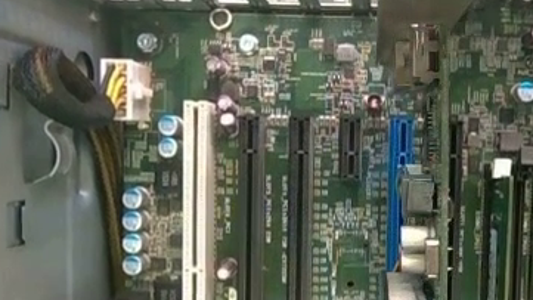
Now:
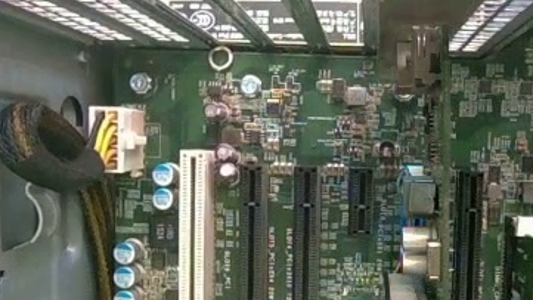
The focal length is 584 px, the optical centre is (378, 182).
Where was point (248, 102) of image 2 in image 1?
[246, 60]
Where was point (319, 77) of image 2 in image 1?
[311, 36]
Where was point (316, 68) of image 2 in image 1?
[309, 28]
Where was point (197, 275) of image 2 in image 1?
[199, 217]
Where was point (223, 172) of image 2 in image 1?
[223, 121]
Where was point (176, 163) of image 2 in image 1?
[180, 115]
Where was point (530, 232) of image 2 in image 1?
[505, 173]
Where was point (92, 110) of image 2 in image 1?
[103, 62]
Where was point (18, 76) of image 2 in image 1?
[38, 25]
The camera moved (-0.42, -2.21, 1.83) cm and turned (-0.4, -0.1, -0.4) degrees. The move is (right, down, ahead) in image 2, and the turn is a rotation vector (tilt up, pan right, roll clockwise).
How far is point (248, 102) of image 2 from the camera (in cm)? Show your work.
Match in image 1: (246, 60)
Lens distortion: small
Without the rotation = (246, 60) rotated by (0.4, 0.1, 0.4) degrees = (248, 55)
Shift in y = 55 - 102 = -47 px
Pixels from centre = 55 - 182 = -127 px
Depth = (focal length · move down - pixels from centre · move ahead) / shift = (584 · (-2.21) - (-127) · 1.83) / (-47) = (-1290.64 - (-232.41)) / (-47) = -1058.23 / (-47) = 22.5 cm
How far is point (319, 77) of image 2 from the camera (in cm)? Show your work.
Match in image 1: (311, 36)
Lens distortion: small
Without the rotation = (311, 36) rotated by (0.4, 0.1, 0.4) degrees = (313, 31)
Shift in y = 31 - 77 = -46 px
Pixels from centre = 31 - 182 = -151 px
Depth = (focal length · move down - pixels from centre · move ahead) / shift = (584 · (-2.21) - (-151) · 1.83) / (-46) = (-1290.64 - (-276.33)) / (-46) = -1014.31 / (-46) = 22.1 cm
